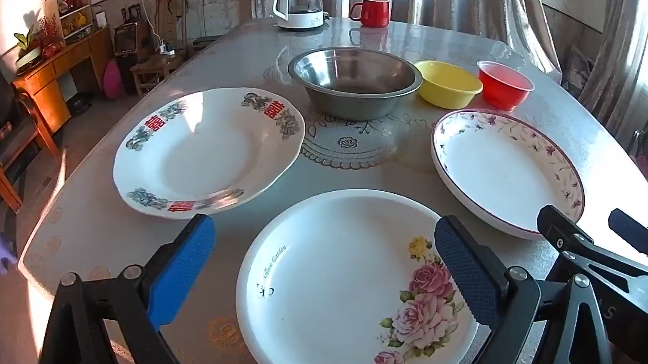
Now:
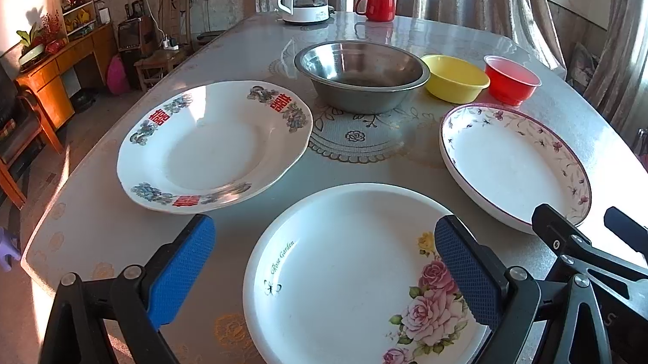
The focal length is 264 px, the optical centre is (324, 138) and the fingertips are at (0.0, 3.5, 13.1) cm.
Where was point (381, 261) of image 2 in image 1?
[372, 266]
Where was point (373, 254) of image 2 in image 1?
[364, 259]
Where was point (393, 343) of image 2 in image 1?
[384, 345]
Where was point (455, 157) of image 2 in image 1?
[447, 162]
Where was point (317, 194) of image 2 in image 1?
[309, 200]
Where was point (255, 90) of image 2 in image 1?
[249, 97]
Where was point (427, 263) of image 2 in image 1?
[417, 268]
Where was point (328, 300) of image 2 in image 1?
[320, 303]
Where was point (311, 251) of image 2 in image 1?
[303, 255]
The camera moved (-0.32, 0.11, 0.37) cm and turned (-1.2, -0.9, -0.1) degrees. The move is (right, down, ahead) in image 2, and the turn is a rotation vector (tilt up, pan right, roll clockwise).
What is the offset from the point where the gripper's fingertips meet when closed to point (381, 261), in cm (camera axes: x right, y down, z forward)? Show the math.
Same point in image 1: (372, 266)
Lens distortion: too large to triangulate
Estimated depth ~ 16.4 cm
Right of the camera ~ 3.9 cm
Down from the camera ~ 8.4 cm
From the fingertips = (right, down, depth) - fingertips = (3.9, 8.4, 16.4) - (0.0, 3.5, 13.1) = (3.9, 4.9, 3.3) cm
Would the fingertips close on that exact spot? no
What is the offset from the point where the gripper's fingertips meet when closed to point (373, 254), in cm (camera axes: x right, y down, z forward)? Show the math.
Same point in image 1: (364, 259)
Lens distortion: small
Without the rotation = (364, 259) rotated by (1.2, 0.9, 0.1) degrees = (368, 253)
Shift in x = 368 - 373 = -5 px, too small to triangulate
Estimated depth ~ 16.8 cm
Right of the camera ~ 3.4 cm
Down from the camera ~ 8.0 cm
From the fingertips = (right, down, depth) - fingertips = (3.4, 8.0, 16.8) - (0.0, 3.5, 13.1) = (3.4, 4.5, 3.7) cm
Would the fingertips close on that exact spot? no
